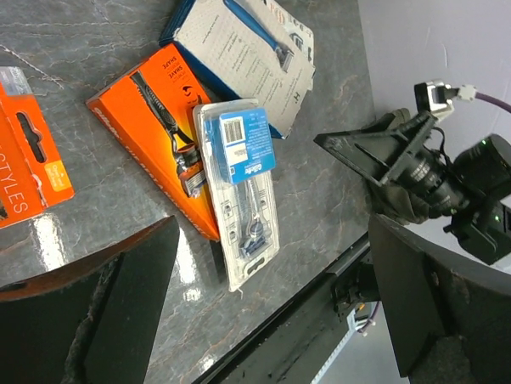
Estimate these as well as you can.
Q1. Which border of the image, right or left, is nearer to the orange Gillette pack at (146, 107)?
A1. left

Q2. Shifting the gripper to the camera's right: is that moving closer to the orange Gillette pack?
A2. no

